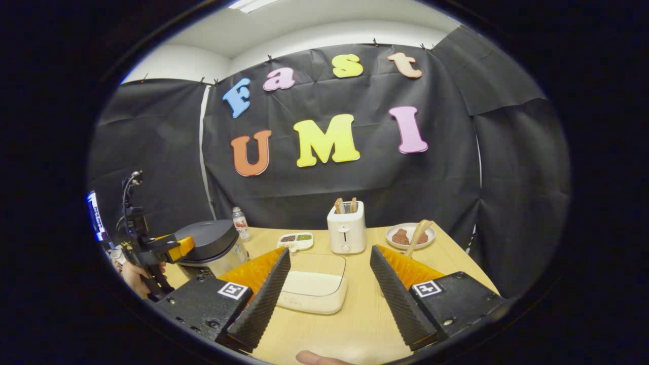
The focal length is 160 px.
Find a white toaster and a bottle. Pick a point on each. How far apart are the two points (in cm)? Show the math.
White toaster: at (346, 223), depth: about 52.8 cm
Bottle: at (237, 214), depth: about 69.1 cm
Difference across the image: about 49.2 cm
Depth difference = 69.1 - 52.8 = 16.3 cm
Distance = sqrt(difference across the image^2 + depth difference^2) = sqrt(49.2^2 + 16.3^2) = 51.8 cm
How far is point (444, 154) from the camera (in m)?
0.713
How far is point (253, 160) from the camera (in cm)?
93.8
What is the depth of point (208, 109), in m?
0.876
